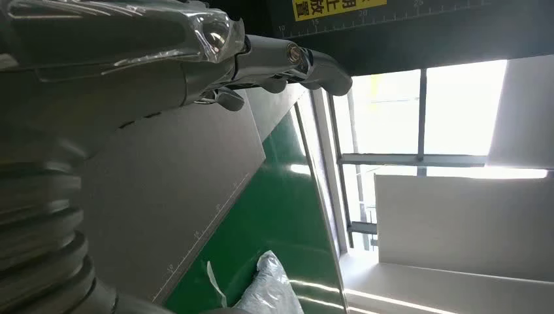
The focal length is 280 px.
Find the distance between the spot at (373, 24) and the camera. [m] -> ~0.269 m
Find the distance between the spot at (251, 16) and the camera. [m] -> ~0.311 m
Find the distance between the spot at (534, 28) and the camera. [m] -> ~0.227 m
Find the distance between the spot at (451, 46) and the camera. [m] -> ~0.256 m
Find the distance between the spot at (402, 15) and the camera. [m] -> ~0.256 m
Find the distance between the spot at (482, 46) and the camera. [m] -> ~0.248 m
